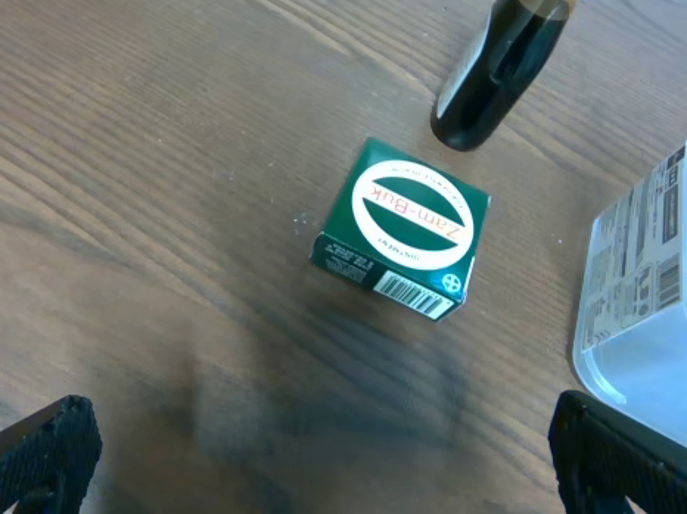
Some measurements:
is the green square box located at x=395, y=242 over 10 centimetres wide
no
